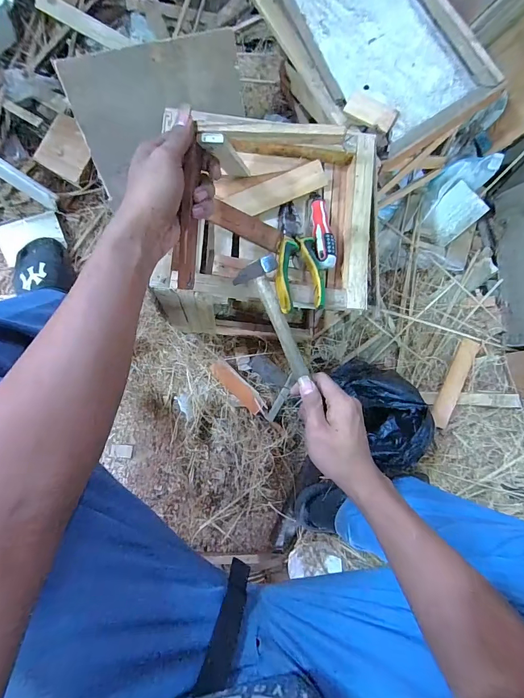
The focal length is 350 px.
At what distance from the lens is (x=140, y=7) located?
2.472 ft

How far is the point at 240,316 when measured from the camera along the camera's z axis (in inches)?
27.27

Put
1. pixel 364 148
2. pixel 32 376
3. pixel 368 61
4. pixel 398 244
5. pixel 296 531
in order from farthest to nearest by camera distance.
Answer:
pixel 398 244
pixel 296 531
pixel 368 61
pixel 364 148
pixel 32 376

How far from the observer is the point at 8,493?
219 mm

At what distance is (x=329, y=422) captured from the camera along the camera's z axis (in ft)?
1.223

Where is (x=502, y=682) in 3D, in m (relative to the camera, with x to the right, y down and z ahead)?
(0.183, 0.254, 0.264)

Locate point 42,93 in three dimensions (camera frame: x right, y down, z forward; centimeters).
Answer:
(-47.9, -55.9, 76.0)

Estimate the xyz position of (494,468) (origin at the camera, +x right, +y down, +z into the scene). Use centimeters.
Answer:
(47.3, 24.3, 70.7)

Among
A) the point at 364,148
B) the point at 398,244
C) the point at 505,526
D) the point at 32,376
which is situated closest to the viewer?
the point at 32,376

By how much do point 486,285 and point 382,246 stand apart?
25.0 centimetres

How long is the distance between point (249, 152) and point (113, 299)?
33.3cm

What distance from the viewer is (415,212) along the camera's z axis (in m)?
0.778

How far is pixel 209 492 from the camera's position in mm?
660

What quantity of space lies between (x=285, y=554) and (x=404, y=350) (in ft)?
1.546

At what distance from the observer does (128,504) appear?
0.367 m

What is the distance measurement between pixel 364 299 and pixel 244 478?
425mm

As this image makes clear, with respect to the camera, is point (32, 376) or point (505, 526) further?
point (505, 526)

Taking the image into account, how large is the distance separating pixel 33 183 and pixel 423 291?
0.819m

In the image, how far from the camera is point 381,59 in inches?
21.36

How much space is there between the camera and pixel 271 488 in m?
0.692

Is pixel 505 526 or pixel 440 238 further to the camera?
pixel 440 238

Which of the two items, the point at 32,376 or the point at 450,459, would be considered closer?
the point at 32,376

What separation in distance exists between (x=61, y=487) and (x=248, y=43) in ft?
3.259
